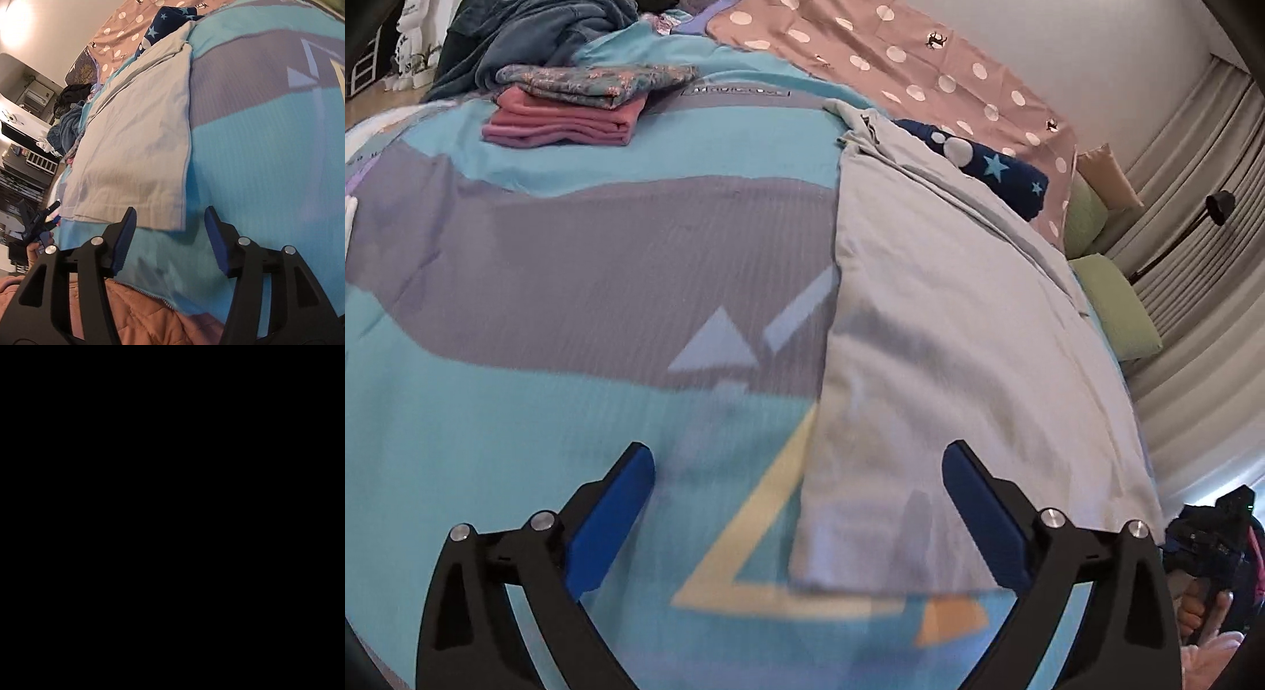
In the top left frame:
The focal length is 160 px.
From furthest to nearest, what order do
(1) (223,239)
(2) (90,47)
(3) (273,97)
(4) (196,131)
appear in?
1. (2) (90,47)
2. (4) (196,131)
3. (3) (273,97)
4. (1) (223,239)

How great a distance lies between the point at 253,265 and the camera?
5.6 centimetres

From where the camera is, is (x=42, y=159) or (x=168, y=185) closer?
(x=168, y=185)

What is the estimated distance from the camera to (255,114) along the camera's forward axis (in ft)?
0.38

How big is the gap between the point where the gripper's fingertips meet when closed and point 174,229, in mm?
13

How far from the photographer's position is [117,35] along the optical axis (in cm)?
86.5

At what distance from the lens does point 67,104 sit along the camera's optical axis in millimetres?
1158

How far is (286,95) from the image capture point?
101mm

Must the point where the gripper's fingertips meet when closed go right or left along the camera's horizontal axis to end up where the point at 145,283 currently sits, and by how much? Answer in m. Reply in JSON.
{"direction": "left", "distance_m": 0.023}

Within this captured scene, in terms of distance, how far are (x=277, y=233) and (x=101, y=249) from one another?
10.0 centimetres

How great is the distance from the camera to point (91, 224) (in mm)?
220

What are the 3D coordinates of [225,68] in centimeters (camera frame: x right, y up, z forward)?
(6.6, 12.7, 16.2)

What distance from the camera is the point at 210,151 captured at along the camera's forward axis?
0.439 feet

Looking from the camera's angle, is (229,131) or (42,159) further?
(42,159)

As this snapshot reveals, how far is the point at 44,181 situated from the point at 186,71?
4.47 meters

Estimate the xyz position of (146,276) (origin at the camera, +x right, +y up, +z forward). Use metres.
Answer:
(-0.025, -0.103, 0.136)

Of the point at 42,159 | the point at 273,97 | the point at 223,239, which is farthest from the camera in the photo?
the point at 42,159

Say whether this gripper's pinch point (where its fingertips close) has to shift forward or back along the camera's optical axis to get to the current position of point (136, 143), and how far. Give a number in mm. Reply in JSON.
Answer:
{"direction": "forward", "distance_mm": 70}

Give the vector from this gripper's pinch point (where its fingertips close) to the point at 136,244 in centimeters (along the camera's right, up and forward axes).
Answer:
(-3.5, -4.2, 2.6)

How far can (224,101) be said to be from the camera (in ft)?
0.47

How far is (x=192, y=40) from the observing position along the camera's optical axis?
262mm

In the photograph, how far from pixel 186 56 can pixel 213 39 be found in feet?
0.22

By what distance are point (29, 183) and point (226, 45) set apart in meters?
4.97

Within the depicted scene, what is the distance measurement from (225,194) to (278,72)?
5.19 inches

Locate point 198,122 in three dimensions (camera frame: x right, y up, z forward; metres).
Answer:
(0.026, 0.050, 0.156)

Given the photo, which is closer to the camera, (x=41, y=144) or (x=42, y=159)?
(x=41, y=144)

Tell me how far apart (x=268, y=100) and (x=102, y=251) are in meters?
0.16
